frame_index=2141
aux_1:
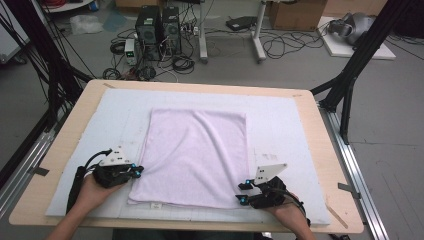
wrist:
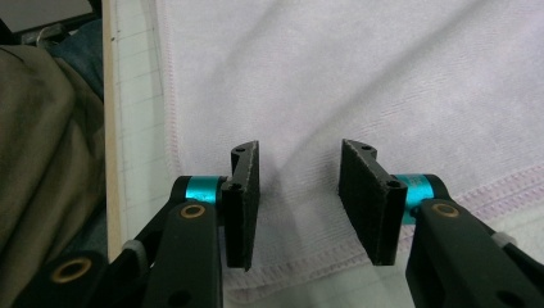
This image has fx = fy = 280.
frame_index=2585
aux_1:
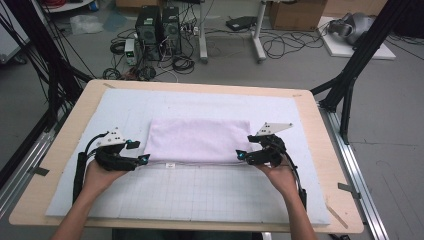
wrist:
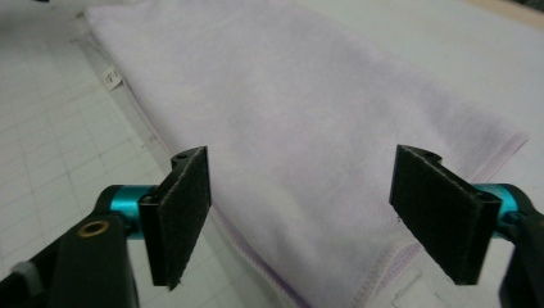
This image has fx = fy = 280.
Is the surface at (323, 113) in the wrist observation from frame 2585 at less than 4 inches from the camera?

no

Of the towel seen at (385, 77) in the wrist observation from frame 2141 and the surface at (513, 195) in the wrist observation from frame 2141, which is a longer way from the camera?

the towel seen at (385, 77) in the wrist observation from frame 2141

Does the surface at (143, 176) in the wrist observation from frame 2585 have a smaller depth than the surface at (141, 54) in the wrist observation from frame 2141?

no

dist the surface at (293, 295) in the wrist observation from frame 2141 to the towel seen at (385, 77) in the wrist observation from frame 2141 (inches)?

4.2 inches

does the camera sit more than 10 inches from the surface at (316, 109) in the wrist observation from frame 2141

no

